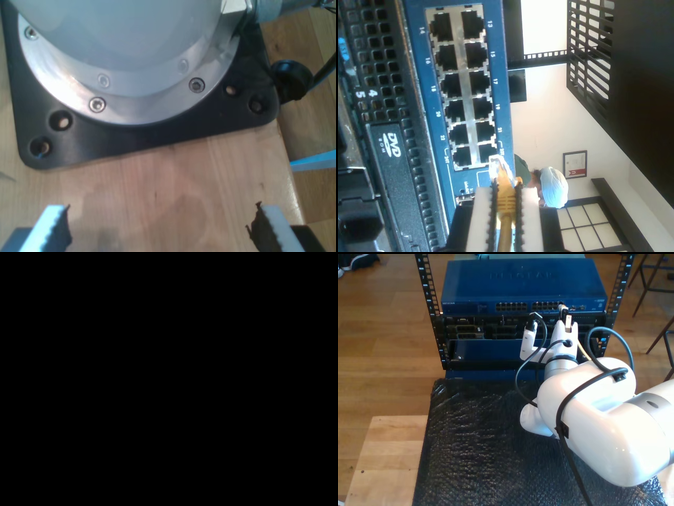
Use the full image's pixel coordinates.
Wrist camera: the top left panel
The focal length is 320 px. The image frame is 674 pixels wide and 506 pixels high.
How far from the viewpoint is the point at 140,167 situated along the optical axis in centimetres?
17.9

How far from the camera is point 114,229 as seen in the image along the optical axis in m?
0.174

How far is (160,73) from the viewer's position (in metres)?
0.113

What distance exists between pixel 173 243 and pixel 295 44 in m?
1.051

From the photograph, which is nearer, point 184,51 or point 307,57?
point 184,51

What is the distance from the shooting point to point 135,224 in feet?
0.572

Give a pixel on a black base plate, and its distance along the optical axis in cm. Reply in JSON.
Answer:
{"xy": [158, 134], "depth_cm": 16.7}

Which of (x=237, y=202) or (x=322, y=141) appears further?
(x=322, y=141)

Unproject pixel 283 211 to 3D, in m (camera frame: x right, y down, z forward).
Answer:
(0.063, 0.046, 0.178)

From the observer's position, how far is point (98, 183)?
17.7 centimetres

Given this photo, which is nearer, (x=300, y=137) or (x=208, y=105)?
(x=208, y=105)

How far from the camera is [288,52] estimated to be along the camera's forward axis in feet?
3.518

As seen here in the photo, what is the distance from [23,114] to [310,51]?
3.547 feet

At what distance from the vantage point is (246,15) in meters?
0.137

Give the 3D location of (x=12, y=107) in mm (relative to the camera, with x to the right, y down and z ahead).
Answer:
(-86, -11, 178)

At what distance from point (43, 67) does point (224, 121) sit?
0.101 m

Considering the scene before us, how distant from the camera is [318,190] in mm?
1019

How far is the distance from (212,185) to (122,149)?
0.054 meters
